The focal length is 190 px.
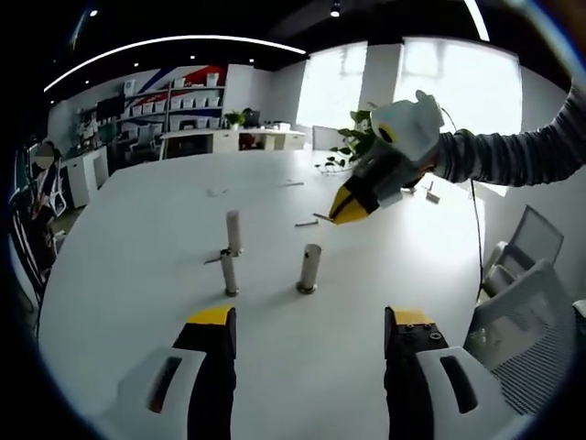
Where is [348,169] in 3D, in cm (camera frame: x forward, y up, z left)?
(92.9, 27.3, -21.5)

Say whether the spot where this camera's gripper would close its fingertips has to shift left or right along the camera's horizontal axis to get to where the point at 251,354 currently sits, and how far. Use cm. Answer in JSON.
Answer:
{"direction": "left", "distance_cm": 5.7}

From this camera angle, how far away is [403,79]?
193.5 centimetres

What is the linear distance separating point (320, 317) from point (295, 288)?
54 mm

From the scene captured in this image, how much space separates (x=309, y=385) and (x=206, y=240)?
0.27 metres

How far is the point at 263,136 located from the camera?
3.35m

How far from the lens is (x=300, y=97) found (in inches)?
149.30

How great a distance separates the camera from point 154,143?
2.96 meters

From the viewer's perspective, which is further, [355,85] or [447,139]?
[355,85]

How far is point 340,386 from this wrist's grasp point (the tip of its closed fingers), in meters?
0.10

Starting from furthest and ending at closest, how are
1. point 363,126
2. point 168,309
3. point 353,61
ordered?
point 353,61, point 363,126, point 168,309

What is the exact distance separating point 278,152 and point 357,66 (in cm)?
293.4

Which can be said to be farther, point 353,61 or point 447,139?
point 353,61

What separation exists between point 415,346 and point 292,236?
11.69 inches

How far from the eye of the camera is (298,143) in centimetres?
326.8

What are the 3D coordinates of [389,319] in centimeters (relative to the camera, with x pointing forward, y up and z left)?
(9.4, -5.4, -4.8)

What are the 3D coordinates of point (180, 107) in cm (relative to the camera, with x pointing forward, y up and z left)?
(326.1, 273.5, 293.4)

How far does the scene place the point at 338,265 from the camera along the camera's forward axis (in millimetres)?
296

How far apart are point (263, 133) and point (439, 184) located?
9.994ft

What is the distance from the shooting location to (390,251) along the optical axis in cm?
34.7

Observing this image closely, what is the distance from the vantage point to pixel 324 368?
152 mm

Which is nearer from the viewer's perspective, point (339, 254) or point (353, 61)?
point (339, 254)

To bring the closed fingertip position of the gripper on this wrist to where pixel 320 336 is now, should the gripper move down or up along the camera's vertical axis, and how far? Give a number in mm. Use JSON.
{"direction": "down", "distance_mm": 64}

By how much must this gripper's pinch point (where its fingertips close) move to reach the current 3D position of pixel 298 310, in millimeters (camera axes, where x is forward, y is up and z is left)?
(99, -44, 11)

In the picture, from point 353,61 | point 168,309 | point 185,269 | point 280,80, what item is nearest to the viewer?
point 168,309

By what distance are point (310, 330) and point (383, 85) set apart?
10.042ft

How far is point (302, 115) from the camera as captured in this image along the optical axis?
12.691ft
